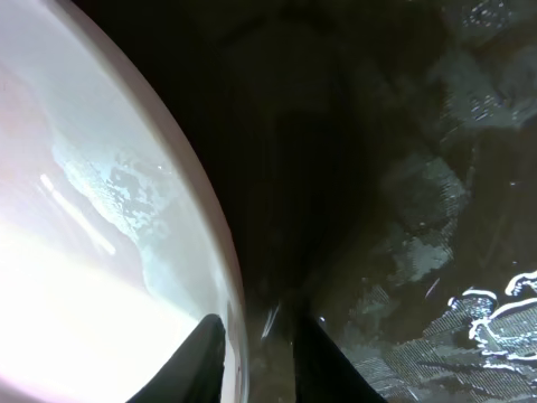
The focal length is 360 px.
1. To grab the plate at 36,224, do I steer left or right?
Left, judging by the image.
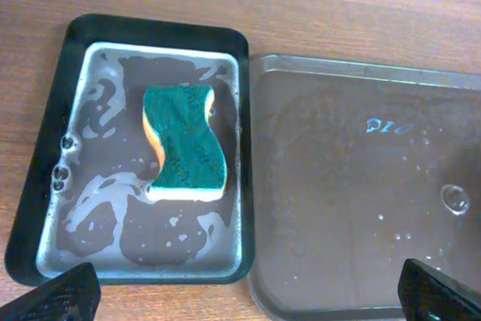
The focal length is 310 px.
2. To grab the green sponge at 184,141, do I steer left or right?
Left, judging by the image.
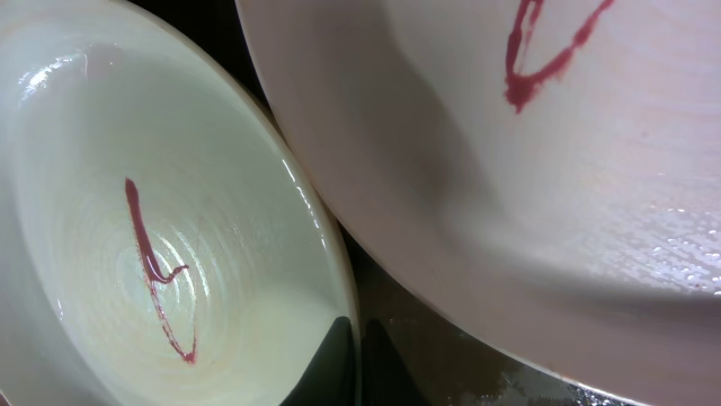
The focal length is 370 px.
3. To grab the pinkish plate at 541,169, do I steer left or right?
Right, judging by the image.
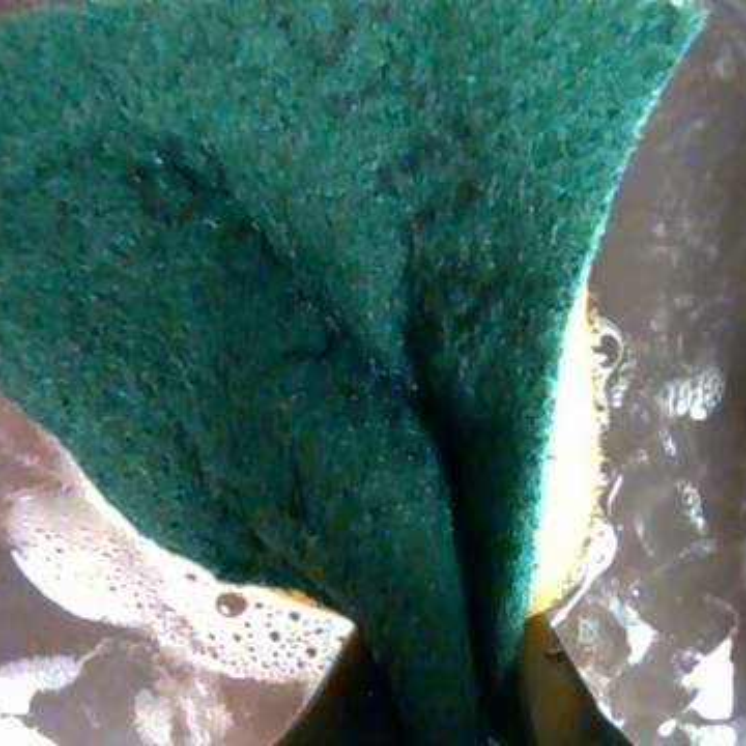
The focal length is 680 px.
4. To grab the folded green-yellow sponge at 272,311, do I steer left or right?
Left, judging by the image.
